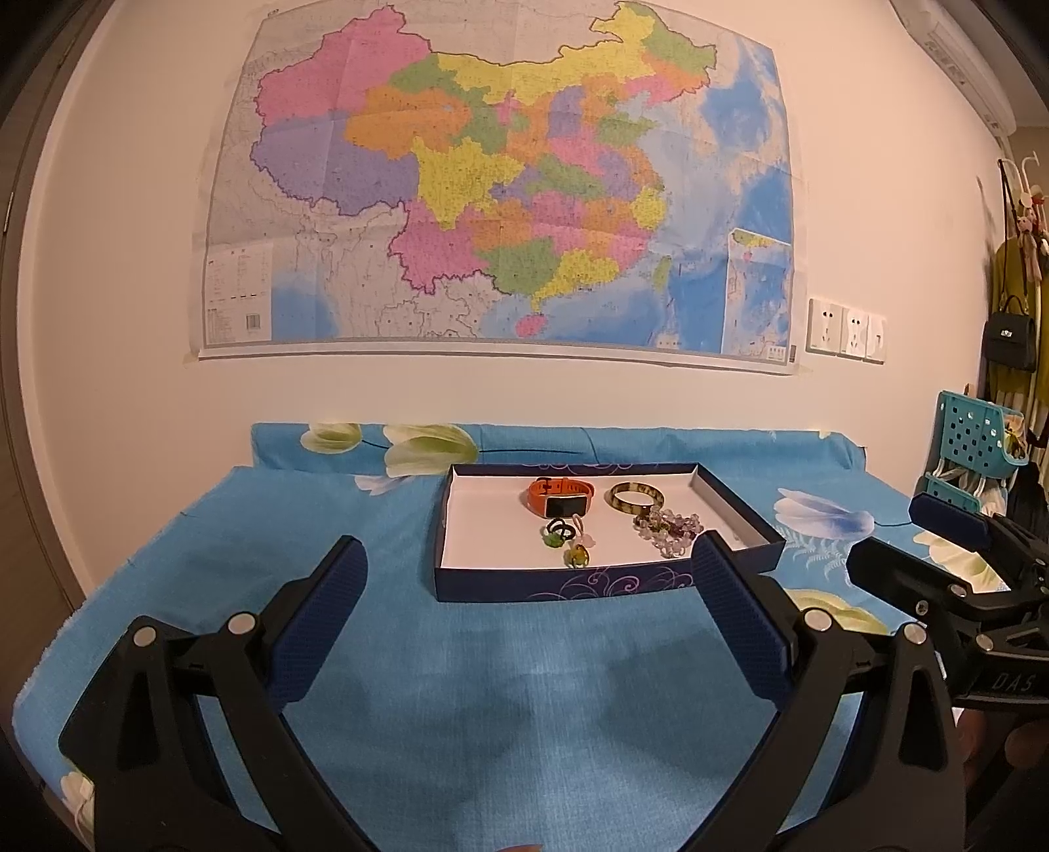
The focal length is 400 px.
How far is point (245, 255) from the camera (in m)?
0.428
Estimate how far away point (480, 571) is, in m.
0.261
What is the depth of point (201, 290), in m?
0.430
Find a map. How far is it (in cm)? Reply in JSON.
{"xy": [438, 173], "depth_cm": 43.0}
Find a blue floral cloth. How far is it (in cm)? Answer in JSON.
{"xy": [581, 726], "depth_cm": 17.2}
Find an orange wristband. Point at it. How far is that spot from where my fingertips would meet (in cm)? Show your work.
Where the fingertips would meet: at (526, 528), depth ≈ 13.1 cm
Orange wristband: at (551, 498), depth ≈ 38.2 cm
Forward = object depth - fingertip depth = 38.2 - 13.1 = 25.1 cm
Right of the fingertips ≈ 2.3 cm
Down from the fingertips ≈ 3.8 cm
Distance = √(forward² + right² + down²) = √(25.1² + 2.3² + 3.8²) = 25.5 cm
